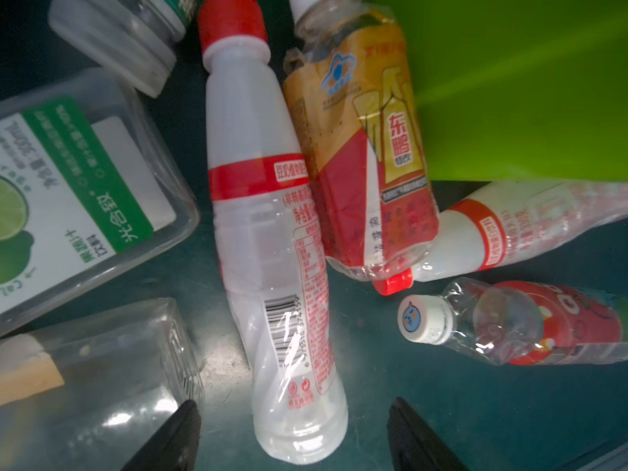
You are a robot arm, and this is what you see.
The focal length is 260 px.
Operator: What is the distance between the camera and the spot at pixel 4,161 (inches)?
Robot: 3 in
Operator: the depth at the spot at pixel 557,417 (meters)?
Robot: 0.33 m
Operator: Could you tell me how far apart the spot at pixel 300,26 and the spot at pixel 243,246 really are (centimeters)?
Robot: 9 cm
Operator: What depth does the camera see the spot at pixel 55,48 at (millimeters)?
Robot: 112 mm
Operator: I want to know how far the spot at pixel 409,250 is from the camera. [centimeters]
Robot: 13 cm
